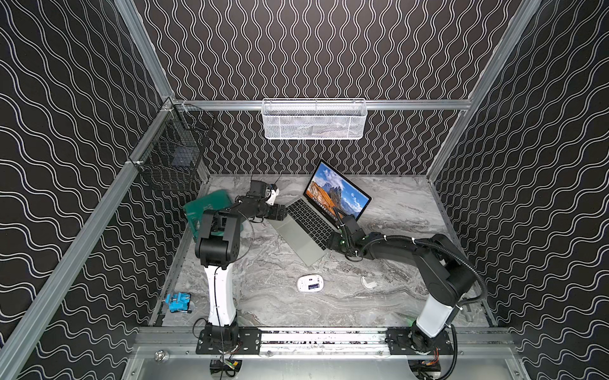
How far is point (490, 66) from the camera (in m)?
0.831
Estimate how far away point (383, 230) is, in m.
1.030
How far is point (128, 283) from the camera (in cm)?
73.0
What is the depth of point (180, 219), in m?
1.039
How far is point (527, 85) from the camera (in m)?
0.717
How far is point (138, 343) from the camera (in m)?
0.771
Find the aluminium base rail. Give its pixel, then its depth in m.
(270, 343), 0.768 m
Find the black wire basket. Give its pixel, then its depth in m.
(176, 148), 1.004 m
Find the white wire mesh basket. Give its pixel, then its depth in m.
(291, 118), 1.040 m
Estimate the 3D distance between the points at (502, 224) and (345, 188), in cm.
54.6
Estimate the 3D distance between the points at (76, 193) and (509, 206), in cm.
122.2
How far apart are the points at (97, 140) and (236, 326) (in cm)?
62.5
